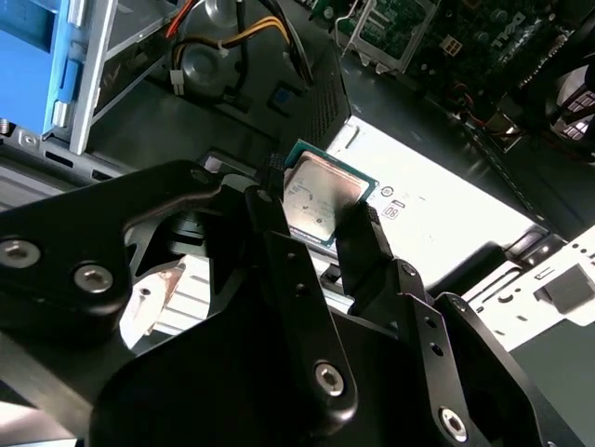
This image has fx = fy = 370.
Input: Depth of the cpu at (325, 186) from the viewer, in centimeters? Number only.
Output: 14.3
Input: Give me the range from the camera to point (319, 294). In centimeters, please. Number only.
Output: 8.2
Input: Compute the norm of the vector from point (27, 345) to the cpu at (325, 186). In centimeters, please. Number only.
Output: 10.6
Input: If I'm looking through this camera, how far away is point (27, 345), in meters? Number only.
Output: 0.058
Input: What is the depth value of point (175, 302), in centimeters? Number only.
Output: 50.8
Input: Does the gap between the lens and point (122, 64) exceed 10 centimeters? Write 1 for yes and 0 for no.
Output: 1
